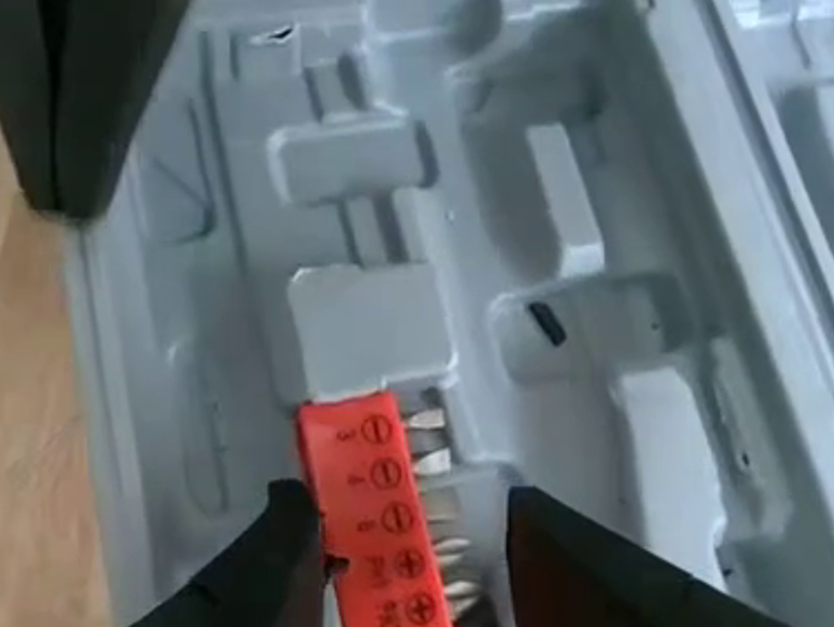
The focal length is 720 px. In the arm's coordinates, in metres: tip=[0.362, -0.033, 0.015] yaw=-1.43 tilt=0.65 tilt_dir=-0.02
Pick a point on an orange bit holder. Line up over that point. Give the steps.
Orange bit holder: at (384, 550)
Going straight down, the gripper lands at: (419, 524)
Offset right in the image ≈ -0.006 m
Offset up in the image ≈ -0.004 m
Image right, in the arm's axes = (cos(yaw), sin(yaw)) = (cos(-1.43), sin(-1.43)) = (0.140, -0.990)
Image up, in the arm's axes = (-sin(yaw), cos(yaw)) = (0.990, 0.140)
Move = offset right × image right + offset up × image up = -0.006 × (0.140, -0.990) + (-0.004) × (0.990, 0.140) = (-0.005, 0.005) m
New position = tip + move = (0.362, -0.033) + (-0.005, 0.005) = (0.357, -0.028) m
Distance to move = √((-0.005)² + 0.005²) = 0.007 m
Already lined up (within 0.02 m)? 0.007 < 0.02, so yes
